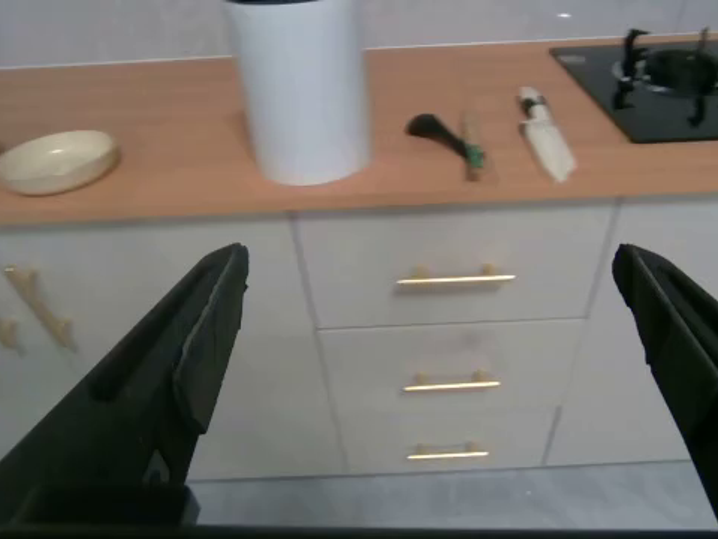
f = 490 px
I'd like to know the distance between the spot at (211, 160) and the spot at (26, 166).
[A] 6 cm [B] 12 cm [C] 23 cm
C
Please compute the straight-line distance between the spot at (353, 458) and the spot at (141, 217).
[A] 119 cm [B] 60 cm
B
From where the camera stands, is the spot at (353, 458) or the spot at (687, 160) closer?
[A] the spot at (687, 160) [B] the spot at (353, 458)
A
